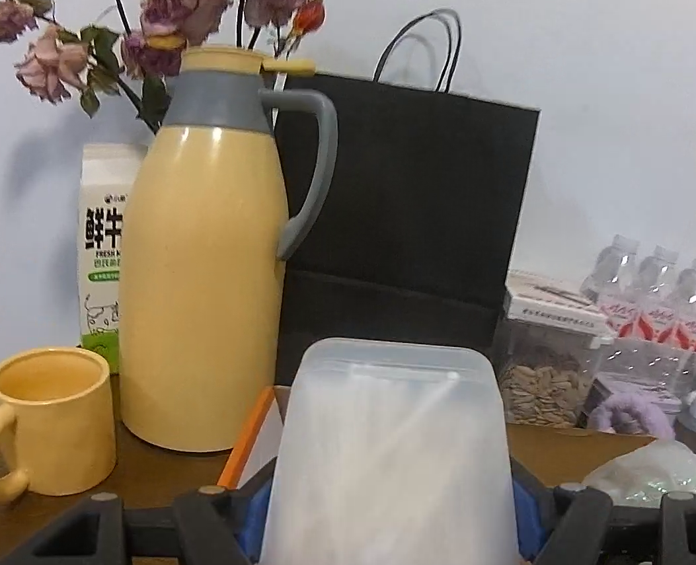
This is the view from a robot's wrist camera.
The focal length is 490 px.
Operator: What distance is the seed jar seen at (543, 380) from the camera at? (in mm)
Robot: Close to 474 millimetres.
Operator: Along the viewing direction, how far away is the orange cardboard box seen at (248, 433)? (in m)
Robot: That's 0.286 metres.
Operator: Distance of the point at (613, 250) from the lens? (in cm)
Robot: I'd estimate 54.6 centimetres.
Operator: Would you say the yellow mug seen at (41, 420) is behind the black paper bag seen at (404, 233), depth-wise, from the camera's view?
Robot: No.
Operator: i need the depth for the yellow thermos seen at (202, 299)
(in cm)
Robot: Somewhere near 35.0 centimetres.
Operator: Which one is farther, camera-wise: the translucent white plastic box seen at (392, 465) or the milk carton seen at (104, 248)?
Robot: Farther: the milk carton
